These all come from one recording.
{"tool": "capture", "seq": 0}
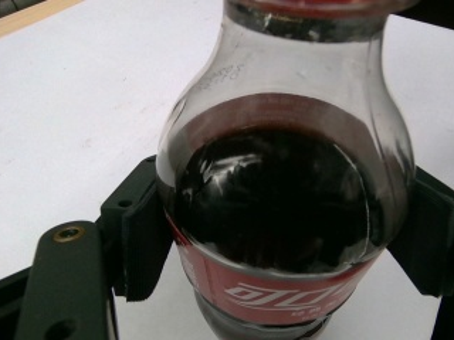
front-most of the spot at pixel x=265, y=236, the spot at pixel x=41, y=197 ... spot at pixel x=265, y=236
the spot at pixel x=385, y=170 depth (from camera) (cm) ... 6.9
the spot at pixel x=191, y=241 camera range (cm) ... 7.7
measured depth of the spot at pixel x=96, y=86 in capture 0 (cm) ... 31.4
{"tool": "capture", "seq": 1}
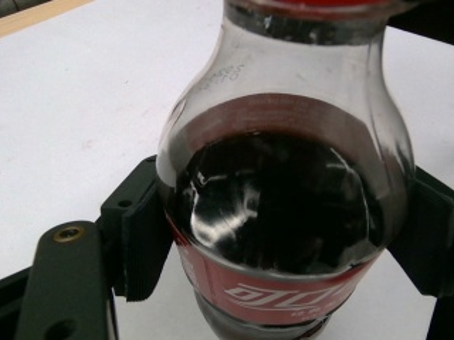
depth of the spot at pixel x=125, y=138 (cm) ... 27.4
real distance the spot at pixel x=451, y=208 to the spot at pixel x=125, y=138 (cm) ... 25.0
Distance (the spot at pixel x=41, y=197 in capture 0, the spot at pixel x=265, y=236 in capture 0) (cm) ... 22.0
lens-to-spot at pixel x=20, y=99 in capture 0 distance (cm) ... 30.4
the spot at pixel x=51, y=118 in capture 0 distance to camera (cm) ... 28.8
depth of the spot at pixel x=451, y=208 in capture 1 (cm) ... 7.1
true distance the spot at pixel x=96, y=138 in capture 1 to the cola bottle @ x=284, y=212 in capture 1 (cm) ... 24.4
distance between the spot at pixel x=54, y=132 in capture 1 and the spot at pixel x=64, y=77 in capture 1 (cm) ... 8.3
